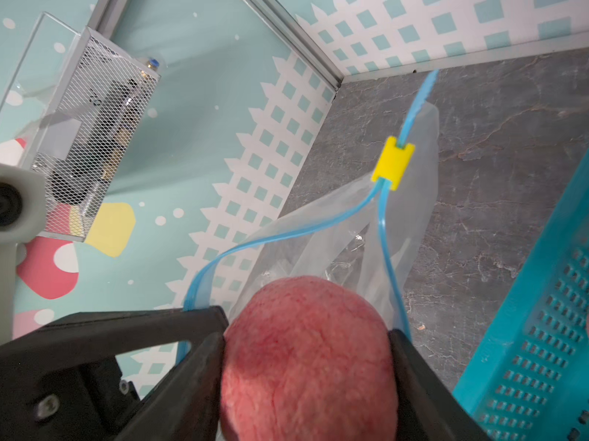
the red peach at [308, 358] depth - 7.6 cm
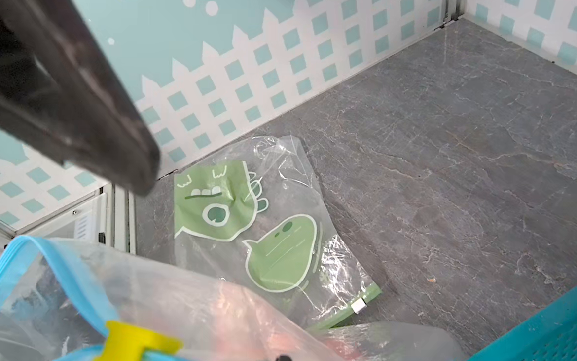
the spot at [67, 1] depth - 7.4 cm
